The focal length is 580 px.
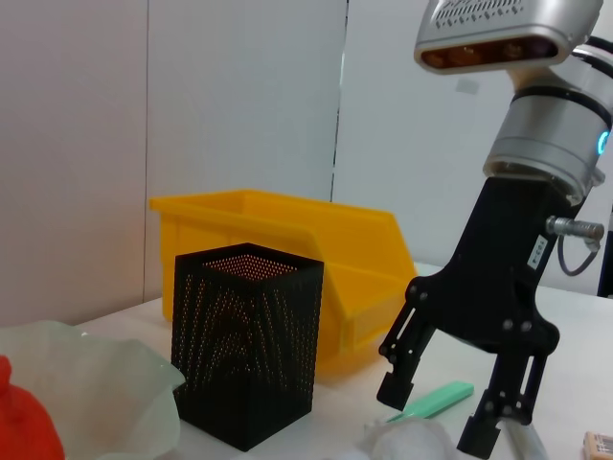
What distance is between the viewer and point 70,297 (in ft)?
1.774

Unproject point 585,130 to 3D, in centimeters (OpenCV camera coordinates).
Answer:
(13.8, -4.9, 28.4)

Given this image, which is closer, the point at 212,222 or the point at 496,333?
the point at 496,333

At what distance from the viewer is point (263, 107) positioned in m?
0.745

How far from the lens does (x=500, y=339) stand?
0.276 meters

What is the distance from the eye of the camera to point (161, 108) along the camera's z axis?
596 millimetres

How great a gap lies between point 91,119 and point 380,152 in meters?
0.473

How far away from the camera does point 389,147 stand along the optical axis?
0.878 meters

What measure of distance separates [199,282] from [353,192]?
1.915 ft

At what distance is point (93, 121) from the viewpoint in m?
0.530

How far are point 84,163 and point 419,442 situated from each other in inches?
14.95

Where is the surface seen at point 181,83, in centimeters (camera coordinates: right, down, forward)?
(-12.4, -15.6, 61.5)

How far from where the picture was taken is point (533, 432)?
37.9 centimetres

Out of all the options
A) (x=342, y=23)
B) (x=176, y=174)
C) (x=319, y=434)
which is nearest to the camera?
(x=319, y=434)

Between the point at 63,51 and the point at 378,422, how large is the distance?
38.7 cm

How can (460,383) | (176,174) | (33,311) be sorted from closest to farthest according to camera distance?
(460,383), (33,311), (176,174)

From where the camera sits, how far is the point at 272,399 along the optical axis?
36.9 cm

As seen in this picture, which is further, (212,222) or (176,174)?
(176,174)

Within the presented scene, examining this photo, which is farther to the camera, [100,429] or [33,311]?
[33,311]

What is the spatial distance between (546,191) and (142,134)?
411mm

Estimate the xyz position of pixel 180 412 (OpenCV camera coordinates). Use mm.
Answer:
(-80, 120, 392)

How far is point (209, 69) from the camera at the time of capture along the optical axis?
64.7 centimetres

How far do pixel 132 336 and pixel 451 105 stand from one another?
0.547 metres
